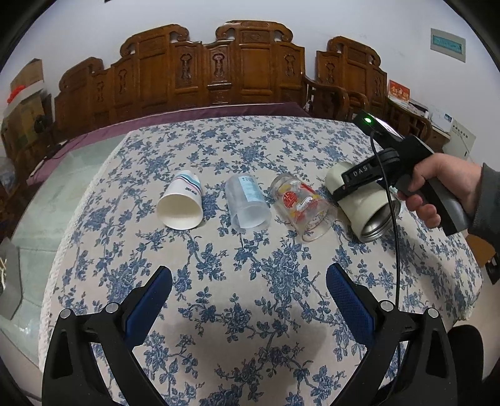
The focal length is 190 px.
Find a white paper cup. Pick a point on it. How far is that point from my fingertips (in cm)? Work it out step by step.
Where the fingertips would meet: pixel (249, 262), depth ≈ 13.1 cm
White paper cup: pixel (179, 210), depth ≈ 26.9 cm
Forward = object depth − fingertip depth = 26.9 − 13.1 = 13.8 cm
Right of the fingertips ≈ -10.2 cm
Down from the fingertips ≈ -3.7 cm
Total distance = √(forward² + right² + down²) = √(13.8² + (-10.2)² + (-3.7)²) = 17.6 cm
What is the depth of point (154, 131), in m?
0.563
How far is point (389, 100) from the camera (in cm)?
110.3
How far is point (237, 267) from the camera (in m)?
0.251
